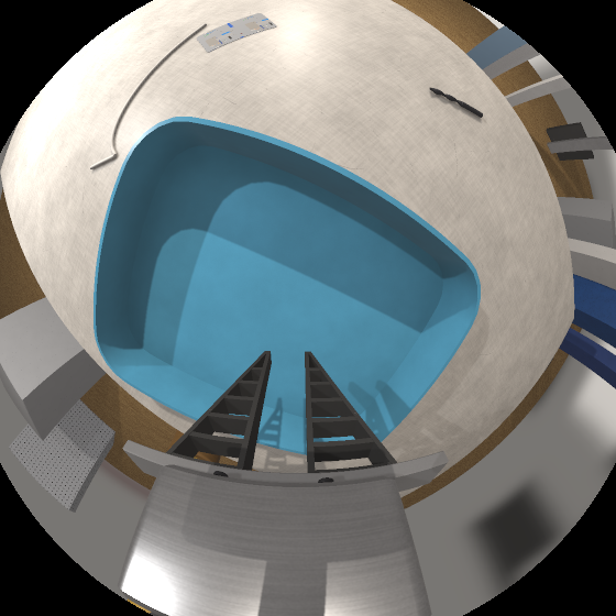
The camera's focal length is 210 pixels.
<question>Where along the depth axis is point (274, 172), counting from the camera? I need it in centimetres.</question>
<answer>About 15 centimetres.</answer>
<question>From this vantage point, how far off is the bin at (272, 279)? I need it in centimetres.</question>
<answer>About 18 centimetres.</answer>
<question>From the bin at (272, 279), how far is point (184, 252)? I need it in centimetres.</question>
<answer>About 9 centimetres.</answer>
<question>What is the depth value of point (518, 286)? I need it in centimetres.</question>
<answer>About 20 centimetres.</answer>
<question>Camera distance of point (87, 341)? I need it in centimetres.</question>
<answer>About 19 centimetres.</answer>
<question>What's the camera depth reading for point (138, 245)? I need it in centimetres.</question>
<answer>About 16 centimetres.</answer>
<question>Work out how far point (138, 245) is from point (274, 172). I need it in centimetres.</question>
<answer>About 15 centimetres.</answer>
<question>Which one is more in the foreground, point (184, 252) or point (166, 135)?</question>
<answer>Point (166, 135).</answer>
